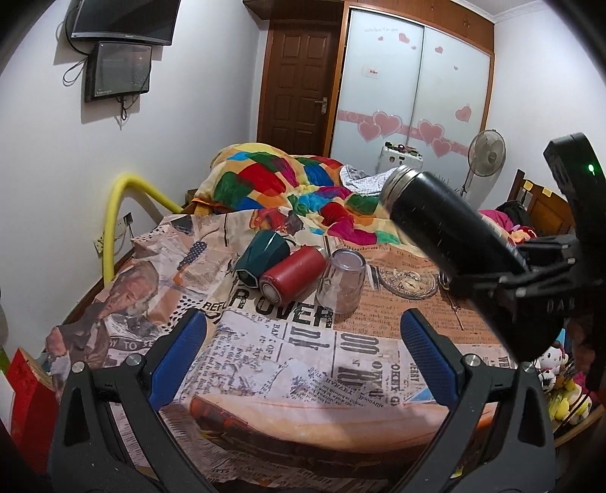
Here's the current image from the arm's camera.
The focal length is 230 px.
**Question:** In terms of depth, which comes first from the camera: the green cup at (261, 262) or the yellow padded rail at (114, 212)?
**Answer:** The green cup sits closer.

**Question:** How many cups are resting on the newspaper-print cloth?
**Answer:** Three cups

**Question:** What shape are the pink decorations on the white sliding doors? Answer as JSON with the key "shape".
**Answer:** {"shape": "heart"}

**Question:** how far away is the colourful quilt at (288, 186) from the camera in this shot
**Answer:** Somewhere near 0.868 m.

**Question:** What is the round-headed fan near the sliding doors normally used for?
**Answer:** Blowing air to cool people

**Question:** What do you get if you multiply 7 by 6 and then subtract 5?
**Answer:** Multiplying 7 by 6 and subtracting 5 gives 37.

